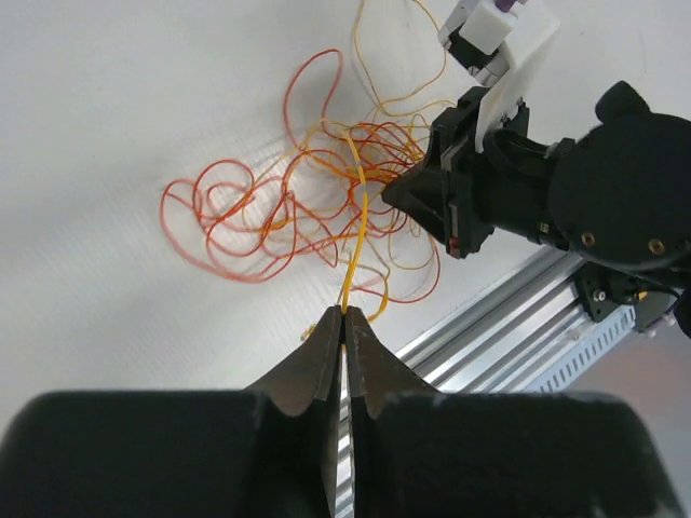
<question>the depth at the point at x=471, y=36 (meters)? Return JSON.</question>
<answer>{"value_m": 0.210}</answer>
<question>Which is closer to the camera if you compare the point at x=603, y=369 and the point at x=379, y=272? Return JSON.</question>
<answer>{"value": "point at x=379, y=272"}</answer>
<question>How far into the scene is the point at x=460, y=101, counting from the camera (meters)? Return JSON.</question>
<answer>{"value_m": 0.256}</answer>
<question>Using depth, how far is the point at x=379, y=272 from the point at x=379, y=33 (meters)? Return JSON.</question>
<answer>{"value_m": 0.207}</answer>
